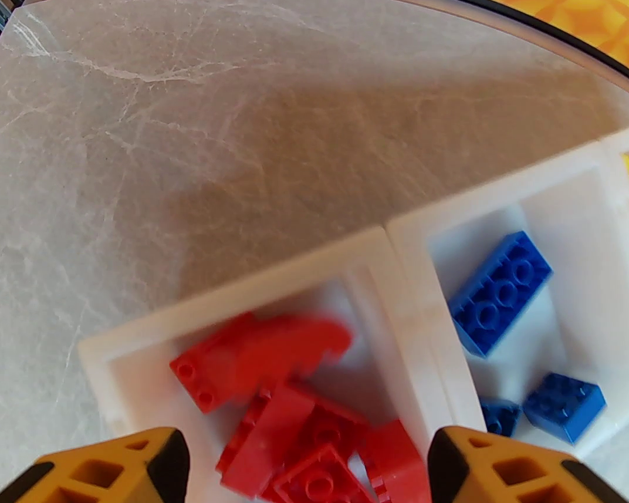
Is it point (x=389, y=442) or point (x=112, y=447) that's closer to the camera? point (x=112, y=447)
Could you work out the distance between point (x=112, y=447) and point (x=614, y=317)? approx. 22.2 cm
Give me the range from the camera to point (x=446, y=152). approx. 22.1 cm
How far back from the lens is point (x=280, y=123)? approx. 21.7 cm
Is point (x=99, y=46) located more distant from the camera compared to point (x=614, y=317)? yes
